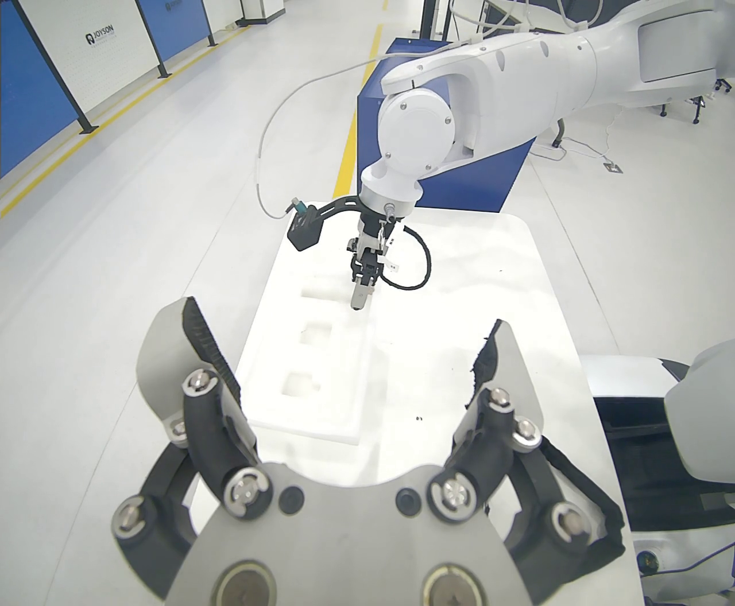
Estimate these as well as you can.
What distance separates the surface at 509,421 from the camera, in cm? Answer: I'd say 7.8 centimetres.
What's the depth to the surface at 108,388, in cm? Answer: 108.4 centimetres from the camera.
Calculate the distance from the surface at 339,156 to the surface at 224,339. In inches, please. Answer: ~61.8 inches
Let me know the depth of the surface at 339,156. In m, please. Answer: It's 2.016 metres away.
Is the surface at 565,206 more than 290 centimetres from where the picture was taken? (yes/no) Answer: no
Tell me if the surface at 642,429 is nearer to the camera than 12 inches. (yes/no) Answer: no
